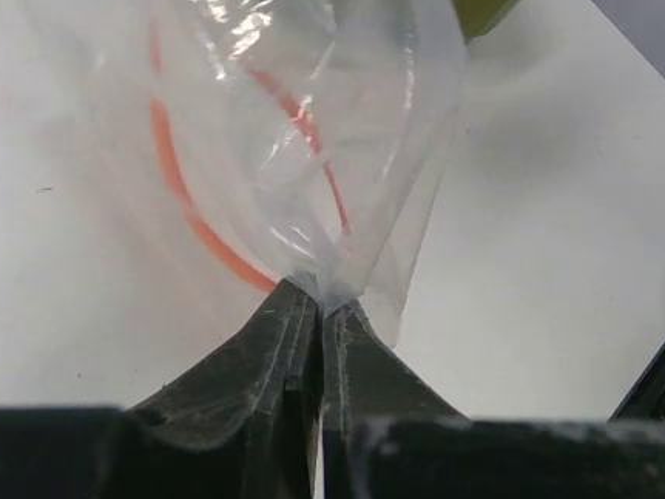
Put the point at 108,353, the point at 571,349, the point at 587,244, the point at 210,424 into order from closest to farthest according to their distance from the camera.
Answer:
the point at 210,424 → the point at 108,353 → the point at 571,349 → the point at 587,244

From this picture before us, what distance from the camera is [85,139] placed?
0.377 meters

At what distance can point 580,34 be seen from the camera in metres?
0.658

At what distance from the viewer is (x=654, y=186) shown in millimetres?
585

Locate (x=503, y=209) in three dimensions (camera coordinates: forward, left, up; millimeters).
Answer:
(491, -126, 30)

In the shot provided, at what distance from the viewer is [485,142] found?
0.518 meters

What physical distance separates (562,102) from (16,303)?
470 mm

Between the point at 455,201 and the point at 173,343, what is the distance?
8.99 inches

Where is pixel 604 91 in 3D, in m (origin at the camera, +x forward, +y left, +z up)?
(0.626, -0.259, 0.150)

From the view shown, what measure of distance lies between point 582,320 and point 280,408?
16.81 inches

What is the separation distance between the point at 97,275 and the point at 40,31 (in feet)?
0.537

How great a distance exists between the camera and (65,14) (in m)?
0.411

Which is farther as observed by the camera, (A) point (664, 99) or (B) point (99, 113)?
(A) point (664, 99)

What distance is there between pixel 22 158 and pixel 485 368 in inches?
11.56

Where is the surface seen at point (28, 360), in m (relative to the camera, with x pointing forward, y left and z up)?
(0.313, 0.140, -0.051)

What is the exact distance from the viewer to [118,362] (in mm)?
329

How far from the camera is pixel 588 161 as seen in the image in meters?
0.563

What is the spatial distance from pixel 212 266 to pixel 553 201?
28.4cm

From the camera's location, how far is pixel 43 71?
38.6 centimetres

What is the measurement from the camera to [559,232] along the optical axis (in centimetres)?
50.5

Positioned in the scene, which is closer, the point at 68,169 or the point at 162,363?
the point at 162,363

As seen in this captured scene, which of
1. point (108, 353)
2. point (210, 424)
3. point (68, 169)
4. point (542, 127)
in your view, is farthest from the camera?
point (542, 127)
